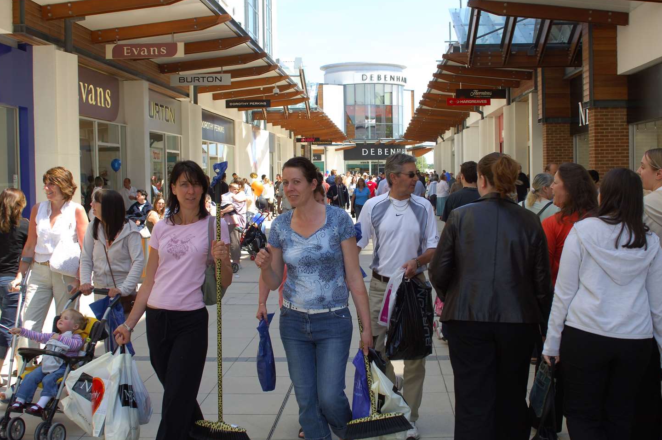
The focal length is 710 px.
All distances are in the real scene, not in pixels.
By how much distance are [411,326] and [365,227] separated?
86cm

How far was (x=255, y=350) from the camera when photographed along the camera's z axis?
23.5 ft

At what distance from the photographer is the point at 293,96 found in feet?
84.0

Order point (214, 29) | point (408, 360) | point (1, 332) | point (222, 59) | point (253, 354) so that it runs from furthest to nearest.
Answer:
1. point (222, 59)
2. point (214, 29)
3. point (253, 354)
4. point (1, 332)
5. point (408, 360)

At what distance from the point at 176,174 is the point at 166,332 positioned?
0.90 meters

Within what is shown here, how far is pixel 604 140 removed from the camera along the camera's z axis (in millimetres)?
12619

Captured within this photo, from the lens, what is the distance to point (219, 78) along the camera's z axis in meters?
15.6

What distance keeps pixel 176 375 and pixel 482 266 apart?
1.72 metres

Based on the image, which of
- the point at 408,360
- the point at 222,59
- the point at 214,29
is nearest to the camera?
the point at 408,360

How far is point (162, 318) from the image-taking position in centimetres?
390

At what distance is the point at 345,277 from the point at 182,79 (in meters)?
13.3

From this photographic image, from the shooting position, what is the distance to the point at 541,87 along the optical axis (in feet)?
53.8

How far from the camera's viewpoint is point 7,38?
11.0 m

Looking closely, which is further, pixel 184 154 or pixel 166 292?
pixel 184 154

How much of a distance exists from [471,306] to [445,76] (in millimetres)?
16537

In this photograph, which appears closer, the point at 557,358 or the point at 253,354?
the point at 557,358

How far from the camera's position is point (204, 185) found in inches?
166

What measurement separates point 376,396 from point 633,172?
1.75 metres

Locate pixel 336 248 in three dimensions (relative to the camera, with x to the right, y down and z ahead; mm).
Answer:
(28, 152, 3754)

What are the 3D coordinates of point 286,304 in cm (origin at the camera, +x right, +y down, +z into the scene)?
(-24, 46, 383)

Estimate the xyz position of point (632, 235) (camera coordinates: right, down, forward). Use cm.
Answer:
(142, 7, 332)

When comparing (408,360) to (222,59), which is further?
(222,59)

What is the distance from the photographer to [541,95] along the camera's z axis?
16.5 meters
